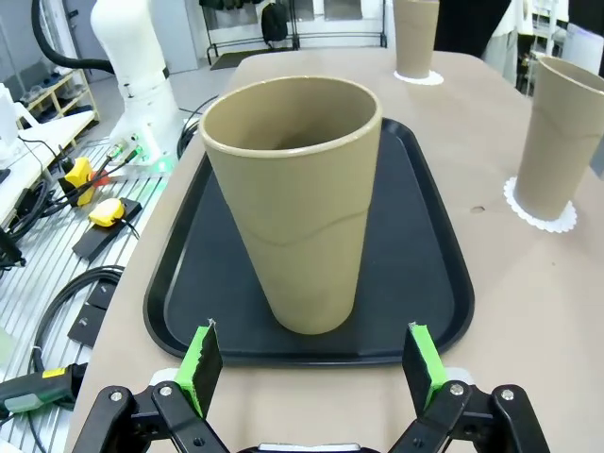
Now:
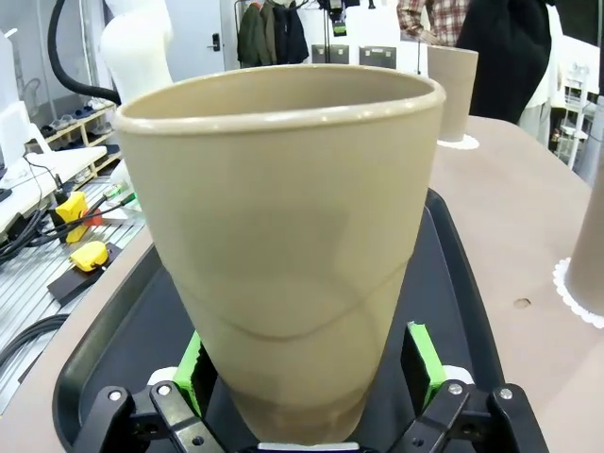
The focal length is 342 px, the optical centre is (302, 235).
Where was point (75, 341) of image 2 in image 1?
[141, 276]
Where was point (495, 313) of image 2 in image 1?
[457, 217]
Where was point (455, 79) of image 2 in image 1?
[418, 25]
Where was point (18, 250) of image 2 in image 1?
[33, 222]
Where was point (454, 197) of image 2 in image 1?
[422, 129]
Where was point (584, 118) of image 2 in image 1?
[554, 43]
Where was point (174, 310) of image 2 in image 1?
[219, 237]
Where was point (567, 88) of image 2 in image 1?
[535, 15]
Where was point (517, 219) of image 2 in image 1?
[475, 145]
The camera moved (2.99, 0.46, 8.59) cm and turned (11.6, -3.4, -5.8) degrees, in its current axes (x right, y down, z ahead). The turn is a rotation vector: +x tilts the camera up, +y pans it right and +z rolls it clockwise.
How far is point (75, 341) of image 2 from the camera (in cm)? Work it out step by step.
In image 1: (141, 276)
Lens distortion: too large to triangulate
Depth by eye ≈ 20.7 cm
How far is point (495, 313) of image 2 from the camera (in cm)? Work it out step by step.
In image 1: (457, 217)
Lens distortion: too large to triangulate
Depth by eye ≈ 21.5 cm
